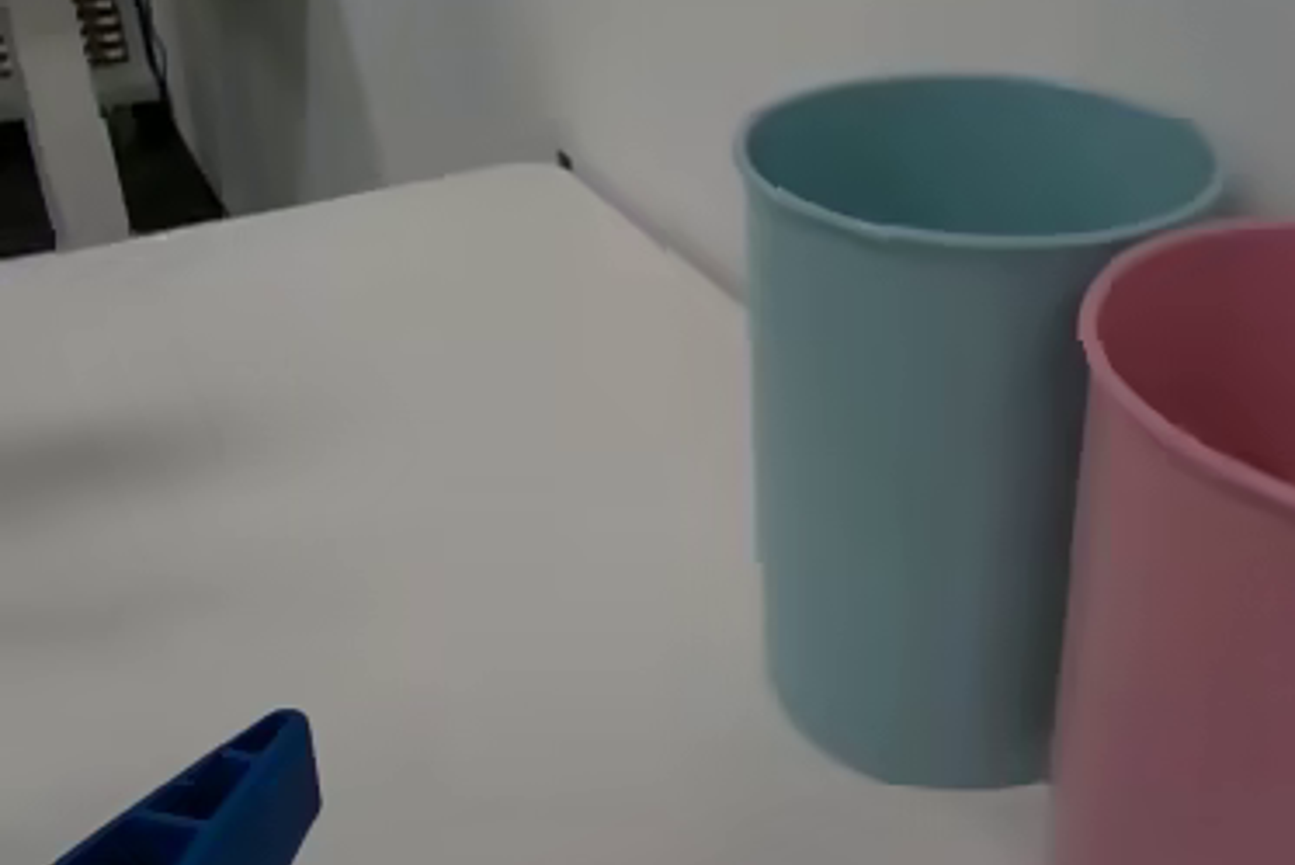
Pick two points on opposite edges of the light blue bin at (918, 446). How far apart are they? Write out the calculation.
True span ≈ 26.6 cm
Edges: (984, 78), (984, 790)
Span in the image = 790 − 78 = 712 px
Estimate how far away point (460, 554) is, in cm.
61.6
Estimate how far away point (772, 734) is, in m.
0.522
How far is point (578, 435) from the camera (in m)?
0.708
